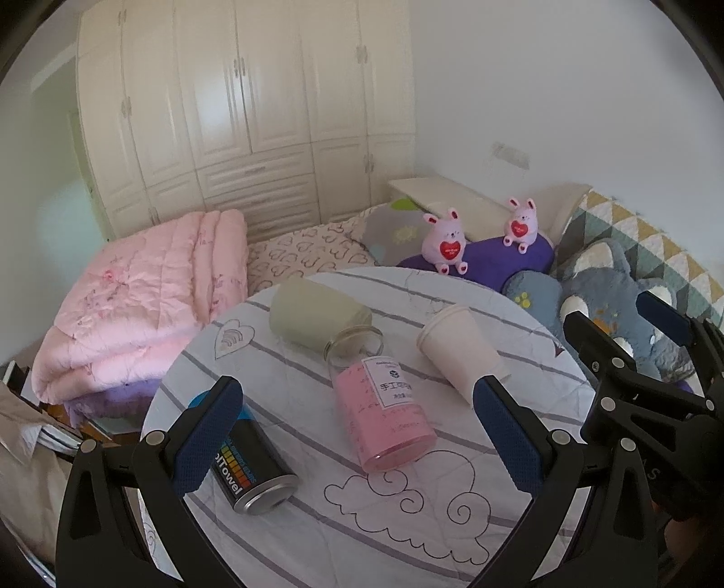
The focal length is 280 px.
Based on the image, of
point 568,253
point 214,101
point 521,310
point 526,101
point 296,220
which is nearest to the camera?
point 521,310

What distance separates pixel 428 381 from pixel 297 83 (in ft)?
5.976

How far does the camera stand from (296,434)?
24.5 centimetres

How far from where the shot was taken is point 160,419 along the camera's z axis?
24.7cm

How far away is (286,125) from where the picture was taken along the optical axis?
4.879 ft

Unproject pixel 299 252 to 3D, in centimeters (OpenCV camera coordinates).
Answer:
(-27.7, -22.1, 133.8)

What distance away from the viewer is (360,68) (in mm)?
1372

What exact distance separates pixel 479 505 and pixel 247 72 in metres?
1.999

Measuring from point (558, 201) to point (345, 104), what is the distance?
1.402 m

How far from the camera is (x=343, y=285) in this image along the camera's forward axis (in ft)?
1.391

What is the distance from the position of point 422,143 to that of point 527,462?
81.39 inches

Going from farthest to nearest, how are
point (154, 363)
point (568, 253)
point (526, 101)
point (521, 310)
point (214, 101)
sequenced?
point (214, 101) → point (526, 101) → point (568, 253) → point (154, 363) → point (521, 310)

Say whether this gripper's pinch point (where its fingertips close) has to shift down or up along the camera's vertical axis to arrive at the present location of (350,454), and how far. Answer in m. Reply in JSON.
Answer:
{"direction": "down", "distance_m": 0.109}

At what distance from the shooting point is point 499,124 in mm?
1041

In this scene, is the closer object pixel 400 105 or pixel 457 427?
pixel 457 427

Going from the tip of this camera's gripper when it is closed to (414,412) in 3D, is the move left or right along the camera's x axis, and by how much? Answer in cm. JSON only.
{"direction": "right", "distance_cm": 4.6}

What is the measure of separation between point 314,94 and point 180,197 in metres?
1.100

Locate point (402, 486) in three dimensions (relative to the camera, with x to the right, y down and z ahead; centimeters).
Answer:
(4.0, 16.4, 19.9)

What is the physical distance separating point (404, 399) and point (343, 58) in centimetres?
195.1

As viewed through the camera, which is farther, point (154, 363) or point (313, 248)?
point (313, 248)

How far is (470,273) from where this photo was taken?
0.690m

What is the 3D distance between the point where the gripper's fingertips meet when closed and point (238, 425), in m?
0.138

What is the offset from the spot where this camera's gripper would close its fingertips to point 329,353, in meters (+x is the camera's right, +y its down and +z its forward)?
(-0.027, 0.024, 0.155)

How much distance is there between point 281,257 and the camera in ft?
4.327

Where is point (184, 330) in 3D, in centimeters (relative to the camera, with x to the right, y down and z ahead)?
(-47.1, 9.1, 66.1)

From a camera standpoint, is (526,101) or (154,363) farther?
(526,101)

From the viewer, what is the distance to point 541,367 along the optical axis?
10.86 inches
